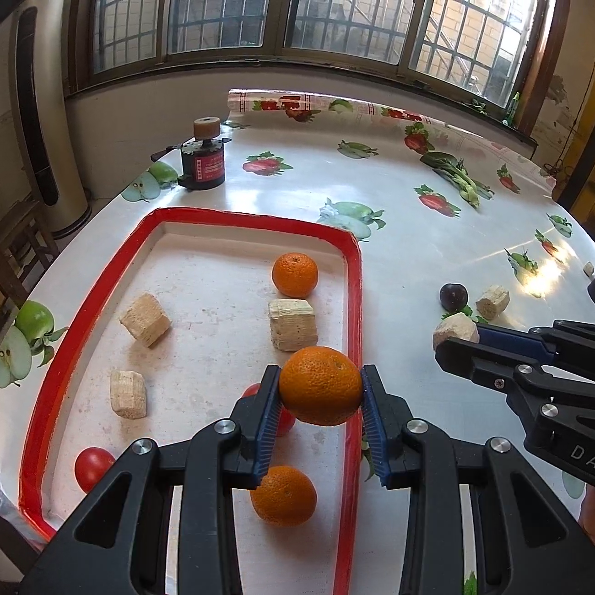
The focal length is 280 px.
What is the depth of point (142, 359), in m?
0.173
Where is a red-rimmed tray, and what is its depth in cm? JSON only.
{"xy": [83, 327], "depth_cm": 15.7}
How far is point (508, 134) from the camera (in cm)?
100.4
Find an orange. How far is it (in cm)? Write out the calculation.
Pixel: (320, 385)
Edge pixels: (279, 383), (362, 388)
Apparent size = sqrt((362 - 279)^2 + (388 - 383)^2) = 83 px
True size: about 3.3 cm
Depth = focal length * true size / apparent size = 280 * 3.3 / 83 = 11.1 cm
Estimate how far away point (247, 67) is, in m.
0.952
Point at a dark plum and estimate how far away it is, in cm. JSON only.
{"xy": [452, 296], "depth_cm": 23.8}
